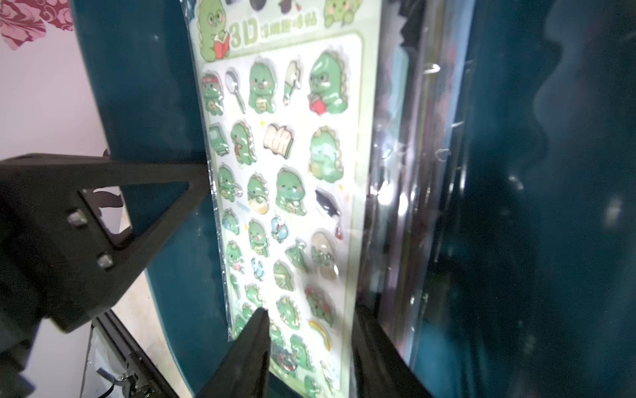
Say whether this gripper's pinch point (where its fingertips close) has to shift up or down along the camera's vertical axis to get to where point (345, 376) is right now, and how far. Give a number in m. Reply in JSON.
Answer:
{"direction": "down", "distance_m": 0.032}

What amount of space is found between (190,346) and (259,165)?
0.405 feet

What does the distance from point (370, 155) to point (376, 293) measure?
0.057m

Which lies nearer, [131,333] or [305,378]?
[305,378]

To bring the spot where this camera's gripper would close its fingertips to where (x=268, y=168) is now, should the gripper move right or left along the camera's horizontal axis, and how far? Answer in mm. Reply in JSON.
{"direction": "left", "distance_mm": 22}

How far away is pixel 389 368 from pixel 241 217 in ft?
0.316

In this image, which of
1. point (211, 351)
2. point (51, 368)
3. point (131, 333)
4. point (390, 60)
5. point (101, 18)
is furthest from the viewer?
point (51, 368)

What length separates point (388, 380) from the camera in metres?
0.060

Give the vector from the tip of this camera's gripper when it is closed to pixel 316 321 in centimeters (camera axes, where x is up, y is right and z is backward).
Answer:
(-0.9, 0.2, -1.7)

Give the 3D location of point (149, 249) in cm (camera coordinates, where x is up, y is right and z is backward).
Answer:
(-2.6, -8.3, -11.5)

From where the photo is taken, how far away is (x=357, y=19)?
7.1 centimetres

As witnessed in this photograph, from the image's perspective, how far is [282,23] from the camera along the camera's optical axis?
8.7cm

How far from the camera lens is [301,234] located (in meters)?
0.107

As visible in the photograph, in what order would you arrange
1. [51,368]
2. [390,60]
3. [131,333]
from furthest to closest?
1. [51,368]
2. [131,333]
3. [390,60]

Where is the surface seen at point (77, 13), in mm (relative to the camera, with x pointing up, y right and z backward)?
(73, -102, -96)

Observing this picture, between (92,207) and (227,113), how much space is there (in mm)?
71

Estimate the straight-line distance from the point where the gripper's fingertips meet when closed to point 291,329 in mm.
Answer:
36

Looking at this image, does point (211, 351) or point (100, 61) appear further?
point (211, 351)

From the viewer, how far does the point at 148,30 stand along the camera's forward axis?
11.3 centimetres

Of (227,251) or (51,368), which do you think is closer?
(227,251)

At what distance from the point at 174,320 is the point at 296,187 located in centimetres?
11.5

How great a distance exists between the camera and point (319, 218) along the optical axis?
99 millimetres

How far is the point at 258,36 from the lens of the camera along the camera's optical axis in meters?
0.095

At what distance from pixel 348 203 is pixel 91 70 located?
0.131 metres

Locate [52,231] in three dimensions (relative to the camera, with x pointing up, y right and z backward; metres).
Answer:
(-0.013, -0.099, -0.085)

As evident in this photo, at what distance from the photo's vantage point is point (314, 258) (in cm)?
10.5

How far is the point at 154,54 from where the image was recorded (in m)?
0.118
